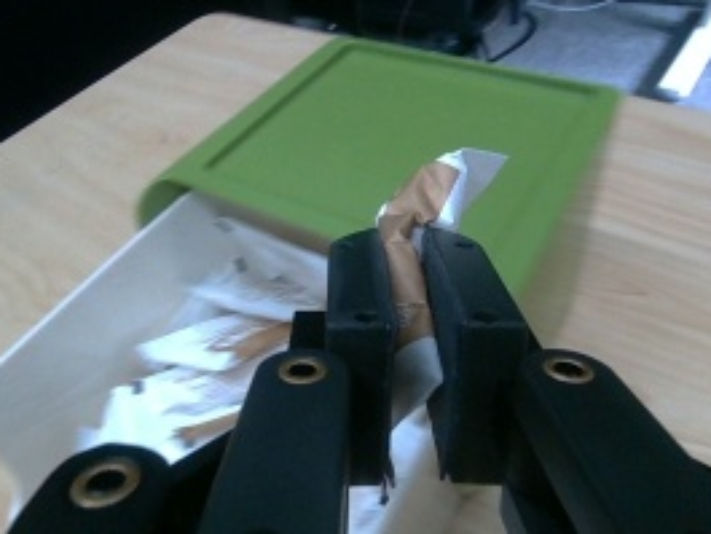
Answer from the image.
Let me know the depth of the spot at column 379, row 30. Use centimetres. 162.1 centimeters
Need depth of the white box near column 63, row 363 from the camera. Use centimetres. 20.4 centimeters
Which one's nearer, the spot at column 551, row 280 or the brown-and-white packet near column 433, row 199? the brown-and-white packet near column 433, row 199
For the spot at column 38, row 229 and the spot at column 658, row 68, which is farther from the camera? the spot at column 658, row 68
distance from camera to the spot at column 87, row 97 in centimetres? 53.4 centimeters
